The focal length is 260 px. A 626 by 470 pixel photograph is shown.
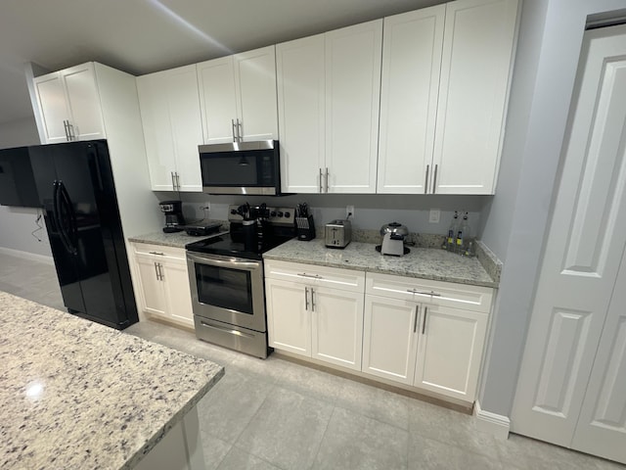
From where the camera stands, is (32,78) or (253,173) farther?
(32,78)

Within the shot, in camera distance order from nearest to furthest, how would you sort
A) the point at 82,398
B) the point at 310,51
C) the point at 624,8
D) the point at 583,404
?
1. the point at 82,398
2. the point at 624,8
3. the point at 583,404
4. the point at 310,51

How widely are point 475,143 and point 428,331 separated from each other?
1221 millimetres

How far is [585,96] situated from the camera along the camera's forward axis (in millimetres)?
1160

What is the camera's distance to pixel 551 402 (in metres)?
1.44

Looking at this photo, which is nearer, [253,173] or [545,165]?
[545,165]

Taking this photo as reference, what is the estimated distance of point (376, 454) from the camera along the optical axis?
145cm

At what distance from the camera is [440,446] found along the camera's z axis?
1491mm

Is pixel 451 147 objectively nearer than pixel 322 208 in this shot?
Yes

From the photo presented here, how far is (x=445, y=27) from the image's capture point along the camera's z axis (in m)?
1.53

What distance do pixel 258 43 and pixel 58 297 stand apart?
13.0ft

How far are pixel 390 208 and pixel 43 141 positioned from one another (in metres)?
3.61

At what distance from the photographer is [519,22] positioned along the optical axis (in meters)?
1.41

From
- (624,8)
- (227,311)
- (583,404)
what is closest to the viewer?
(624,8)

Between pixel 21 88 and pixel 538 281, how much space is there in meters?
5.40

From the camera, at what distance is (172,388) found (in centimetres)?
68

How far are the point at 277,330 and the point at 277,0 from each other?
2.31 metres

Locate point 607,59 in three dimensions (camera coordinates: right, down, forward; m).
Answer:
(1.29, -0.77, 1.12)

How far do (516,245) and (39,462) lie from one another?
1.82 metres

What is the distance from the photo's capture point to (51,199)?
8.23ft

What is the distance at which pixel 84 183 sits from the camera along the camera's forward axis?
7.64ft

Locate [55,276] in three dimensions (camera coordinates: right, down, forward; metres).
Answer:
(-4.05, 0.65, 4.03)

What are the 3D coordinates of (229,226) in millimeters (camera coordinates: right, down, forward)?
(-923, -92, 2826)
